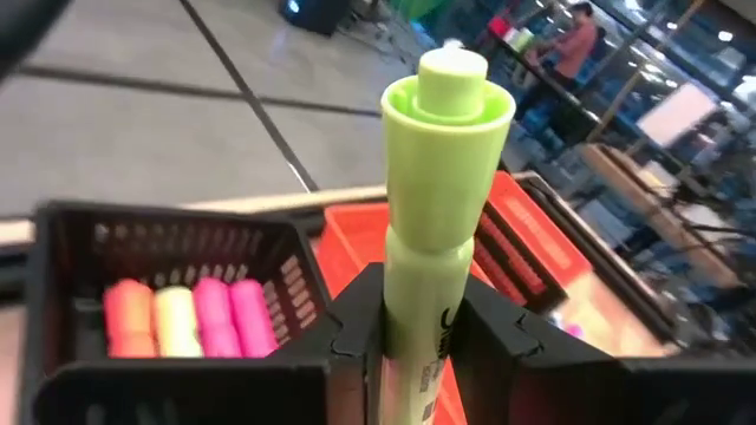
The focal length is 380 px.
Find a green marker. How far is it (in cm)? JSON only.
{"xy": [447, 110], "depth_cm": 4.8}
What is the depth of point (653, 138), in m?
1.698
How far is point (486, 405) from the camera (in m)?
0.072
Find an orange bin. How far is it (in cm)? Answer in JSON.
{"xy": [369, 217], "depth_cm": 26.4}
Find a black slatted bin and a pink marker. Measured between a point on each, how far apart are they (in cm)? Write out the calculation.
Black slatted bin: at (163, 247), depth ≈ 17.7 cm
Pink marker: at (253, 322), depth ≈ 19.5 cm
Gap across the image ≈ 5.4 cm
Depth gap = 19.5 − 17.7 = 1.8 cm
Total distance = √(gap across the image² + depth gap²) = √(5.4² + 1.8²) = 5.7 cm
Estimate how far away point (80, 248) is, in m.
0.155
